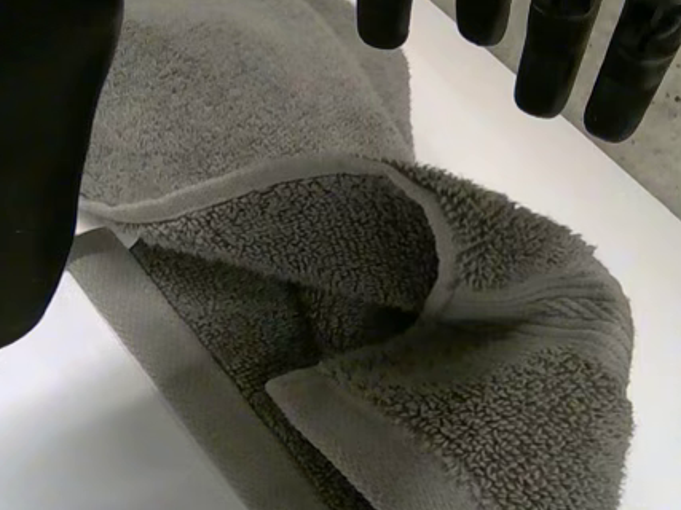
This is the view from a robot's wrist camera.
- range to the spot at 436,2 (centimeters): 69
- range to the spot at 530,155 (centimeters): 52
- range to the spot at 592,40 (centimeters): 59
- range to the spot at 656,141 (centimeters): 58
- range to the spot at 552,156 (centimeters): 54
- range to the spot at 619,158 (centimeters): 60
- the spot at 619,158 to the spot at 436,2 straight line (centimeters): 26
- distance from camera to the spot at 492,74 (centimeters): 61
